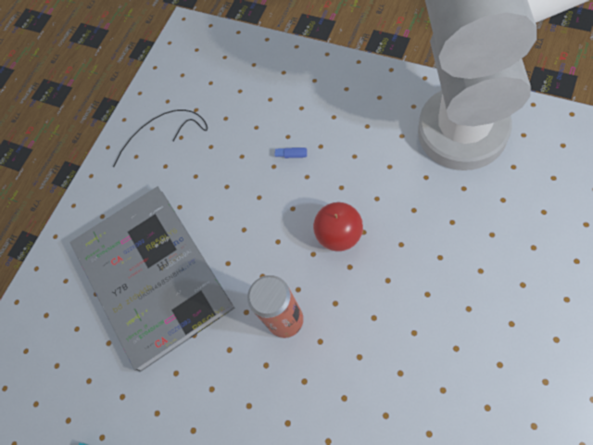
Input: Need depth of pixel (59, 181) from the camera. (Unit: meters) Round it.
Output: about 1.69m
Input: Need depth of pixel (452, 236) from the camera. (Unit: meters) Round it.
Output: about 0.81m
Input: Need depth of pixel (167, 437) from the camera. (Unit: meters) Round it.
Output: about 0.76m
